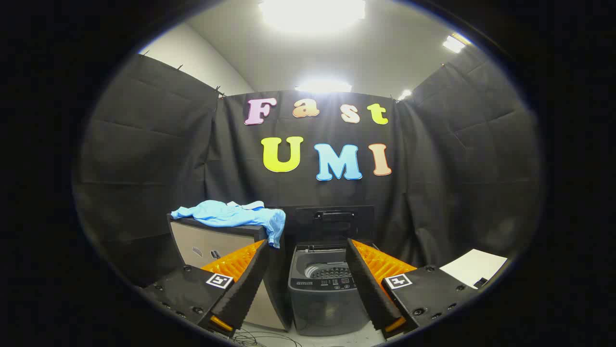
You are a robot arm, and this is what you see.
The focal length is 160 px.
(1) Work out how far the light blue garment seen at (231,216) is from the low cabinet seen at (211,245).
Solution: 5.1 inches
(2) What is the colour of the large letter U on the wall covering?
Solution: The letter U is yellow-green.
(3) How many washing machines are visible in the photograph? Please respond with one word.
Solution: One
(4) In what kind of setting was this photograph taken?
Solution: An indoor area enclosed by black curtains
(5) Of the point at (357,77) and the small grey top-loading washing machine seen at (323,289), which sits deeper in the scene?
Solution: The point at (357,77)
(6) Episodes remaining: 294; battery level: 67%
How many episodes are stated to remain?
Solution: 294 episodes
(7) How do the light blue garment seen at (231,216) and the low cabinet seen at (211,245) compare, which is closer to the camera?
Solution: The low cabinet
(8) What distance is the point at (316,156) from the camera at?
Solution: 46.1 inches
